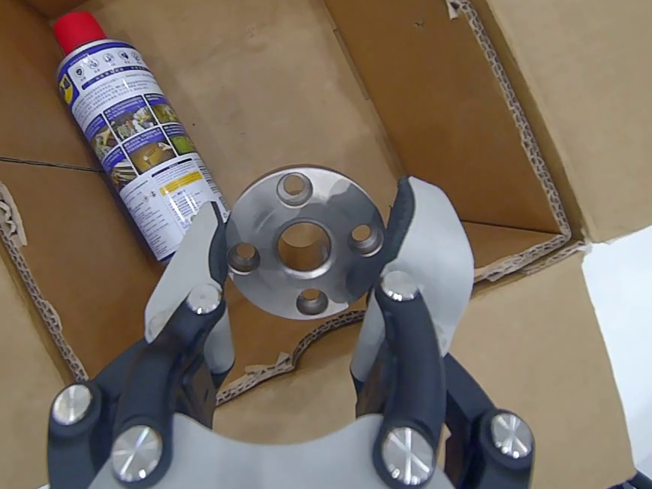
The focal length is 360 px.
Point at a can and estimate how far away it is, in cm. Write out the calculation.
Location: (108, 87)
Edges: (94, 149), (170, 105)
Size in the image = sqrt((170 - 94)**2 + (149 - 105)**2) = 88 px
Real size ~ 6.1 cm
Depth = focal length * real size / size in the image = 360 * 6.1 / 88 = 25.0 cm
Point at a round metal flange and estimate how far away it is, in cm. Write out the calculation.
Location: (318, 282)
Edges: (305, 166), (305, 318)
Size in the image = 318 - 166 = 152 px
Real size ~ 5.5 cm
Depth = focal length * real size / size in the image = 360 * 5.5 / 152 = 13.0 cm
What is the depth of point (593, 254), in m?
0.315
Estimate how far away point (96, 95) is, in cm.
23.8
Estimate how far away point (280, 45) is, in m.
0.302
